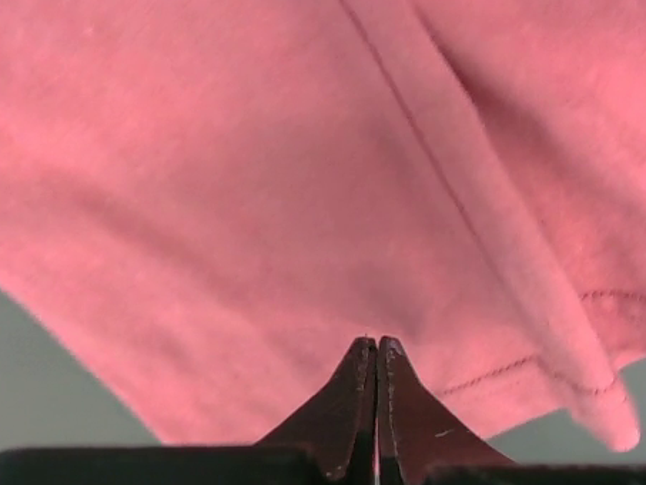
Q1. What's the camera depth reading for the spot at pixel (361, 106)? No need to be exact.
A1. Approx. 133 mm.

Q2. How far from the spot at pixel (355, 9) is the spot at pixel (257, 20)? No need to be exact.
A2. Approx. 23 mm.

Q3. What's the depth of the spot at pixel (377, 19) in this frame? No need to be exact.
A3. Approx. 121 mm.

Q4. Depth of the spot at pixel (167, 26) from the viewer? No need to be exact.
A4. Approx. 133 mm.

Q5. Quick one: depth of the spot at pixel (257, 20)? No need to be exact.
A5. Approx. 128 mm.

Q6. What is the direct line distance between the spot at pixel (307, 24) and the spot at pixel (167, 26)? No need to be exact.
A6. Approx. 32 mm.

